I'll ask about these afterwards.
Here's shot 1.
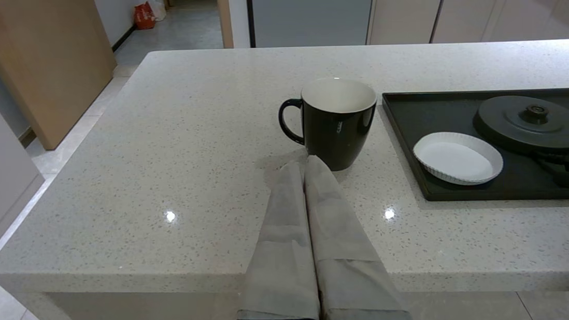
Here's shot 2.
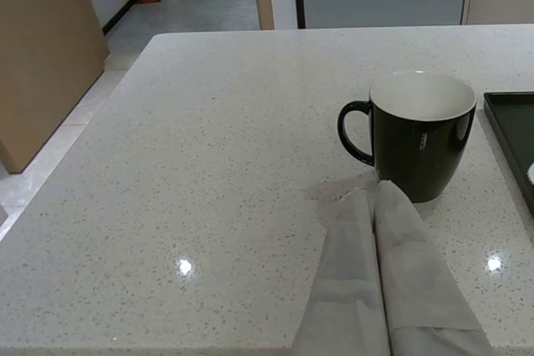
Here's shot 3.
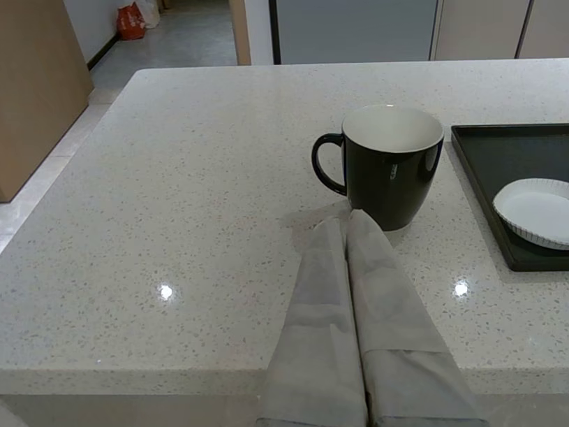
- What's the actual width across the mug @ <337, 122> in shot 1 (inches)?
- 3.9 in
